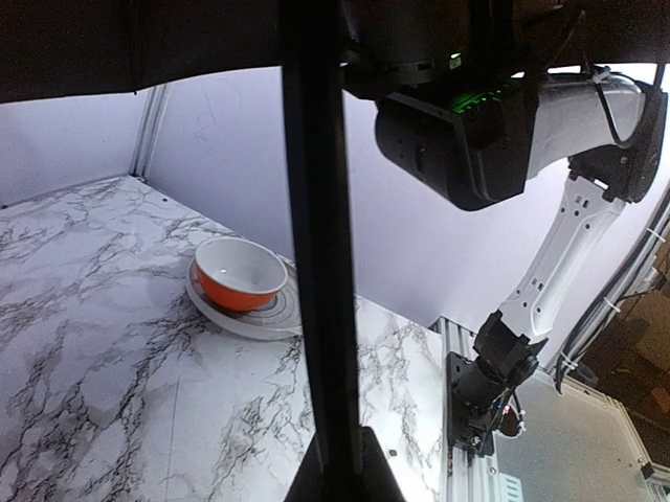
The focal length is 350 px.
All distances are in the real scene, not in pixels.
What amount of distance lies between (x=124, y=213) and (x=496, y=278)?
67.5cm

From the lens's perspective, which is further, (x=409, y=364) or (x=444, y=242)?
(x=444, y=242)

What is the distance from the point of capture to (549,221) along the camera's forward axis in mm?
563

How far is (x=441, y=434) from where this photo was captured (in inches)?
15.07

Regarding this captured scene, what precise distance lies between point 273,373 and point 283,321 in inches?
3.35

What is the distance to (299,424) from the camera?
0.327 meters

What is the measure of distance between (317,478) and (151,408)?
0.276m

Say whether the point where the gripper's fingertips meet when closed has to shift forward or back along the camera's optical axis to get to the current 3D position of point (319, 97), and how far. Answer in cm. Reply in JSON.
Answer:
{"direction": "back", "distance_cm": 5.3}

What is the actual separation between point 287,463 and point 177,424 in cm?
10.5

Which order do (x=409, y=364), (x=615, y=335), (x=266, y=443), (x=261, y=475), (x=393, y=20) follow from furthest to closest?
(x=615, y=335) > (x=409, y=364) > (x=266, y=443) > (x=261, y=475) > (x=393, y=20)

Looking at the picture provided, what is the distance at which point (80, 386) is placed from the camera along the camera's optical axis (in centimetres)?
24.5

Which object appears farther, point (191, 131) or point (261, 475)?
point (191, 131)

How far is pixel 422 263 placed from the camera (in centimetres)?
64.3

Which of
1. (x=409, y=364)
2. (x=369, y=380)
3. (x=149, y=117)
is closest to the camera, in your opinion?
(x=369, y=380)

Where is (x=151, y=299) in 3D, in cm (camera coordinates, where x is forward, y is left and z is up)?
(38.6, 23.2, -5.1)

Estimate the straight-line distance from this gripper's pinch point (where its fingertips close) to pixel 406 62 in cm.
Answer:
13.8

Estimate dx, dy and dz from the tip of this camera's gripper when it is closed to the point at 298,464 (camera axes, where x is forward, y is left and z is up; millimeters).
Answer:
(191, 40, -136)

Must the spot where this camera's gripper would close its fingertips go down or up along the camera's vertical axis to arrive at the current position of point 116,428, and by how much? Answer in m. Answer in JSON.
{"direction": "down", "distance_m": 0.091}

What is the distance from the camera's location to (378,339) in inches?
20.25

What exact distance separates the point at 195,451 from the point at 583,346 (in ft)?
2.313

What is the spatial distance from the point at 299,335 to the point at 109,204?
1.328 ft

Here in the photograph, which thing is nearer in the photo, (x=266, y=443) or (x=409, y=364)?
(x=266, y=443)

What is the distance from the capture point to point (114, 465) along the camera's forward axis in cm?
20.5

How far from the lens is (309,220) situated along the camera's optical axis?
0.148 feet

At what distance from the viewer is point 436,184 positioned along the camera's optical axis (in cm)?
16.0

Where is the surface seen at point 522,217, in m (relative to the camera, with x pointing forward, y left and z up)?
(0.572, -0.323, 0.073)

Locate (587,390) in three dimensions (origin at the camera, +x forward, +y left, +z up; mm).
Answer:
(631, -561, -302)
